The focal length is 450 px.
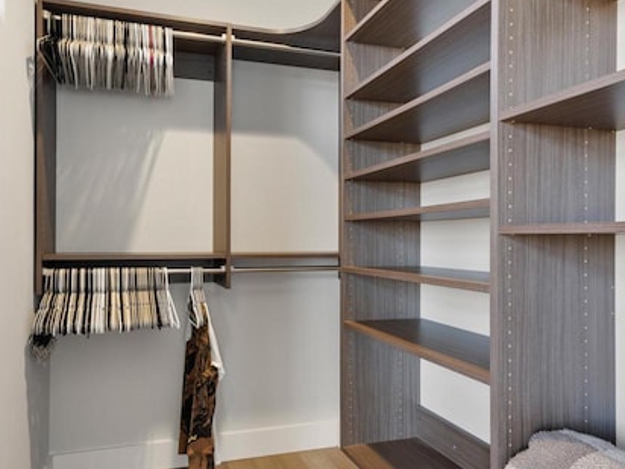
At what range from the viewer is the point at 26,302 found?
1510 millimetres

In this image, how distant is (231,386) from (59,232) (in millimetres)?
1126

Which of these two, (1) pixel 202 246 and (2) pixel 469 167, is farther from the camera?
(1) pixel 202 246

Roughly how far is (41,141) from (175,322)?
885mm

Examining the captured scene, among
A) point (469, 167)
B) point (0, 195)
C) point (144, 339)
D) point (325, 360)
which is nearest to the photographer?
point (0, 195)

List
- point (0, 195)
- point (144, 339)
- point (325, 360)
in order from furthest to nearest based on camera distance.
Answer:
1. point (325, 360)
2. point (144, 339)
3. point (0, 195)

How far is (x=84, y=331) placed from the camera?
1603 millimetres

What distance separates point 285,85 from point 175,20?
0.69m

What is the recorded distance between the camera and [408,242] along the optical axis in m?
1.92

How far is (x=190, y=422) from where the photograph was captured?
1788 millimetres

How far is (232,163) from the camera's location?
2259mm

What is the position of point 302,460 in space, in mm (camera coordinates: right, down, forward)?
(-59, 1136, 2258)

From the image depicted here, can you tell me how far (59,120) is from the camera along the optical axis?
193 centimetres

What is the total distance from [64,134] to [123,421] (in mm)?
1383

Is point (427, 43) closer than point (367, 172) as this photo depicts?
Yes

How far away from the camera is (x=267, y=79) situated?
2312mm

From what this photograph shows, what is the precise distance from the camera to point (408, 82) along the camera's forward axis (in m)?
1.62

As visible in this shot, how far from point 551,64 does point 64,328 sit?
171cm

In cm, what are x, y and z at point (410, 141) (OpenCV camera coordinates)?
(39, -38, 188)

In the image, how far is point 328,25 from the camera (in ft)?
6.47

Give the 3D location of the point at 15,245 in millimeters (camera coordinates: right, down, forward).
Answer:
(-989, 35, 1383)

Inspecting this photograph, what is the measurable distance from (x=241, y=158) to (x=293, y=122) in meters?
0.35

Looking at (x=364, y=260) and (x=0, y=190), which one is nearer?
(x=0, y=190)
